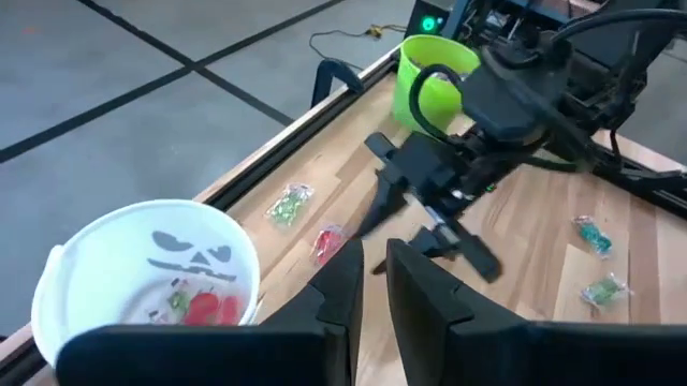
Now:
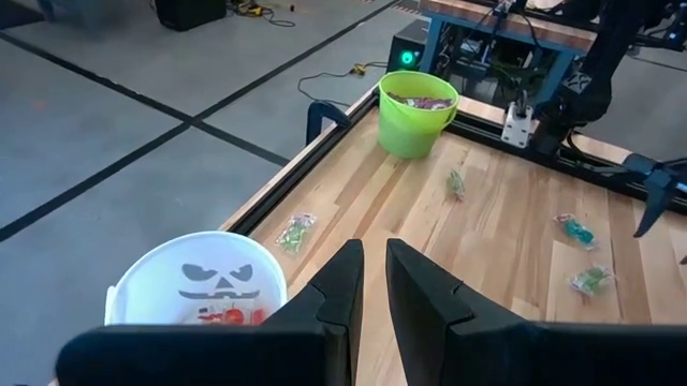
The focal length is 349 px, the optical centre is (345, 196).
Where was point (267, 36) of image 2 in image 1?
out of view
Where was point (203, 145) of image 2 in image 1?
[203, 93]
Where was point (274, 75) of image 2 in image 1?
[285, 27]
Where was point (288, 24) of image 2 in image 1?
out of view
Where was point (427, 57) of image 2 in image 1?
[451, 25]
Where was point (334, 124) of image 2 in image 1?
[345, 87]
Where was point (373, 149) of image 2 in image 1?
[384, 120]
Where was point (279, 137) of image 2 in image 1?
[284, 94]
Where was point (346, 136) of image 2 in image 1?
[356, 102]
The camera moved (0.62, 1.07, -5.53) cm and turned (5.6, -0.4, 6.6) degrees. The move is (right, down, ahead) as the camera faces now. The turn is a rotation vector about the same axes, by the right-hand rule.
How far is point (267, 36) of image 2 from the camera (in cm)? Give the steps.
In image 1: out of view, so can't triangulate
Estimated depth ~ 329.0 cm
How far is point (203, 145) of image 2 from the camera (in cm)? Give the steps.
In image 1: (203, 93)
Lens distortion: small
Corrected for the turn = (203, 93) rotated by (-5.6, 0.4, -6.6) degrees = (200, 146)
Disparity in x = 200 - 203 = -3 px, too small to triangulate
Estimated depth ~ 200.4 cm
